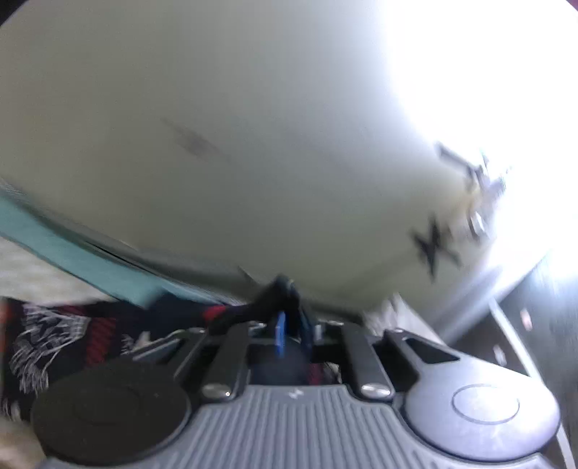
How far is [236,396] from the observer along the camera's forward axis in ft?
0.196

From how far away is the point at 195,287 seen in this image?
40.0 centimetres

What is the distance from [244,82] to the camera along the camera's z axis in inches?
10.28

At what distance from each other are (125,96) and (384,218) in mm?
432

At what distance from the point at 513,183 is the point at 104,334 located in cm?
75.4

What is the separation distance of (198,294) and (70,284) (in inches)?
7.96

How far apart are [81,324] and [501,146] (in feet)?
2.408

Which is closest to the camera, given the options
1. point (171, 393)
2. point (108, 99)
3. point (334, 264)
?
point (171, 393)

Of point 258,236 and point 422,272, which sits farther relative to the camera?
point 422,272

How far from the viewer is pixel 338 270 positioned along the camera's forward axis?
1.649 feet

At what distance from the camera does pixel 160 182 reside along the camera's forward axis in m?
0.311

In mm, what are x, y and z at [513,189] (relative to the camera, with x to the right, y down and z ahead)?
(505, -139, 459)

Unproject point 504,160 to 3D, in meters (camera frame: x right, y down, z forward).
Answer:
(0.426, -0.182, 0.402)

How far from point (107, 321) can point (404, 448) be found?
0.335m

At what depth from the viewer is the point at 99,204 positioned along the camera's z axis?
29.8 centimetres

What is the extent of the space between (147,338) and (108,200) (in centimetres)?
19.3

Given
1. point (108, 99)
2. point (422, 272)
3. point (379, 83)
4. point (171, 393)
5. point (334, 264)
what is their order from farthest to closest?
point (422, 272), point (334, 264), point (379, 83), point (108, 99), point (171, 393)

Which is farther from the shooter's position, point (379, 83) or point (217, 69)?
point (379, 83)

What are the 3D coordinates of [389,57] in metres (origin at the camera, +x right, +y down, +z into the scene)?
(0.123, -0.250, 0.268)

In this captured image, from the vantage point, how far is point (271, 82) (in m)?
0.269

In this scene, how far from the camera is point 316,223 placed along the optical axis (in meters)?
0.419

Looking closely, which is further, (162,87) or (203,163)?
(203,163)

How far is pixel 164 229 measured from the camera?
35.5 centimetres
